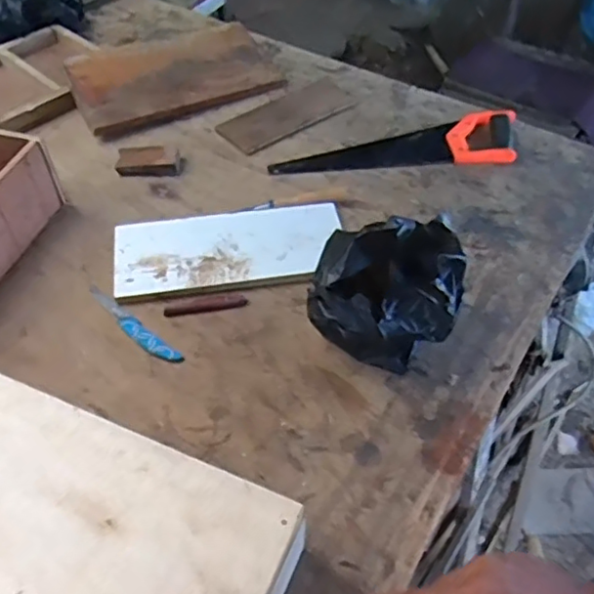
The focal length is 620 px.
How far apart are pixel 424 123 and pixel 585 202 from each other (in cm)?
31.6

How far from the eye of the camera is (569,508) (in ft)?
4.768

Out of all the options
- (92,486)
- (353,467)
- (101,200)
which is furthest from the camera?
(101,200)

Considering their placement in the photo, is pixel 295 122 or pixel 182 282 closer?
pixel 182 282

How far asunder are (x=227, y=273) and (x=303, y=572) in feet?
1.294

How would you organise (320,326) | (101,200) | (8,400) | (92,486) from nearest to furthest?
(92,486)
(8,400)
(320,326)
(101,200)

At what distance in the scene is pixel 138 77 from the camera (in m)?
1.100

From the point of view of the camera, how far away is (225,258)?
85.7 cm

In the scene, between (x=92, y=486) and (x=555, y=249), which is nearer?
(x=92, y=486)

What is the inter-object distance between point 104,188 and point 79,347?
304 mm

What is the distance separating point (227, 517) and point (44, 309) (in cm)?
43.8

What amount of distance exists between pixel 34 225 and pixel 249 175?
33.3cm

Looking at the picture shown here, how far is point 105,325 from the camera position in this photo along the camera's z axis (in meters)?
0.795

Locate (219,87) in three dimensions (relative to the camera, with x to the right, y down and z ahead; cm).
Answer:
(-14.0, -37.8, 112.2)

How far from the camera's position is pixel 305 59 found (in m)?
1.260

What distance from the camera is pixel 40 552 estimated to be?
0.506 metres

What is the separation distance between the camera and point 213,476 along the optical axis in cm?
55.7

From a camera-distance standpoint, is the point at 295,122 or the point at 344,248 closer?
the point at 344,248

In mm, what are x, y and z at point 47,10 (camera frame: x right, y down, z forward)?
(-488, -561, 1216)

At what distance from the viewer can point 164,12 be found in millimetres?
1366

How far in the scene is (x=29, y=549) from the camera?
1.668 feet

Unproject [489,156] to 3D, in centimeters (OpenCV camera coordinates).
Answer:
(31.6, -23.0, 101.9)

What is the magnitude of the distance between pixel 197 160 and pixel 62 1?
1.722ft
